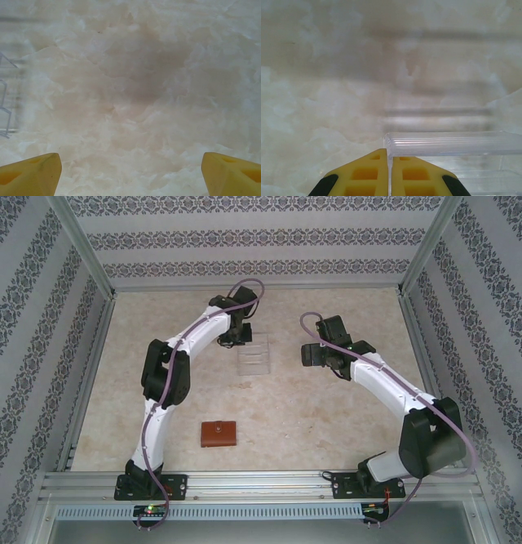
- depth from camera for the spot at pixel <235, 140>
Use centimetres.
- About 21.8 cm.
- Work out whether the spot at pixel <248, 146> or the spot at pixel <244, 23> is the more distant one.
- The spot at pixel <244, 23>.
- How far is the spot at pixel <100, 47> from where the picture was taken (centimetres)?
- About 24.0 cm.
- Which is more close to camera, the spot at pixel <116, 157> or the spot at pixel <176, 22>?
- The spot at pixel <116, 157>.
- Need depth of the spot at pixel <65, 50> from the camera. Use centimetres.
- About 23.8 cm.
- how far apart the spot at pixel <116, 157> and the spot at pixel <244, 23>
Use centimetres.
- About 28.2 cm.
